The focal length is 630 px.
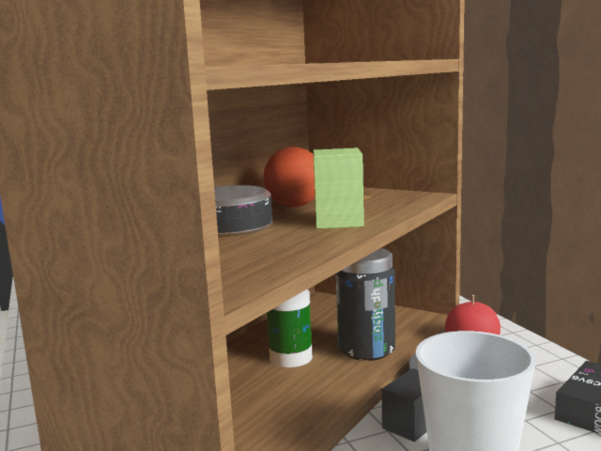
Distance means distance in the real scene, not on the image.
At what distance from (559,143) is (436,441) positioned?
0.837 metres

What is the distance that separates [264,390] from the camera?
0.617m

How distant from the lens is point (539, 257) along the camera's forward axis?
124.1 cm

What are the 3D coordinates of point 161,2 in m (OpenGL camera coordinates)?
(-0.078, 0.124, -0.353)

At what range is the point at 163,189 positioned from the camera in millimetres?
384

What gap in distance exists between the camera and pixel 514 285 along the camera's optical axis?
1322mm

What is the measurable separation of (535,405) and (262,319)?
1.098 ft

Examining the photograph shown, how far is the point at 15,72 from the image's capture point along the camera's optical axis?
1.440 feet

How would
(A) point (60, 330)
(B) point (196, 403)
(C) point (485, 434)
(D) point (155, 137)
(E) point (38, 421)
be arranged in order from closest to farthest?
(D) point (155, 137), (B) point (196, 403), (C) point (485, 434), (A) point (60, 330), (E) point (38, 421)

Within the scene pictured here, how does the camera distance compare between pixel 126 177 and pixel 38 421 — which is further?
pixel 38 421

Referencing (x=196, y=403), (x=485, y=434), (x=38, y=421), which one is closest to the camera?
(x=196, y=403)

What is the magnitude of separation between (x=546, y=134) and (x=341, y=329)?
2.343ft

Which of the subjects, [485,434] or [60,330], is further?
[60,330]

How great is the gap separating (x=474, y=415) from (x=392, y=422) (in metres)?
0.128

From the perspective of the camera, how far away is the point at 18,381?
27.11 inches

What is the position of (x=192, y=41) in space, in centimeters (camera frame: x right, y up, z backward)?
(-6.0, 10.2, -35.3)

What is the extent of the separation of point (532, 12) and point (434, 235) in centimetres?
63.3

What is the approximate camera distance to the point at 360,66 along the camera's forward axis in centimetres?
51.7

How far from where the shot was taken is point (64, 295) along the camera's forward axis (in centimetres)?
46.6

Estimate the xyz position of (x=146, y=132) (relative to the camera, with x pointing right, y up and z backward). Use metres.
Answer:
(-0.093, 0.056, -0.382)

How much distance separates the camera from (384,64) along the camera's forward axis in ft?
1.815

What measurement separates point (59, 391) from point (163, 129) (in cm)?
25.1
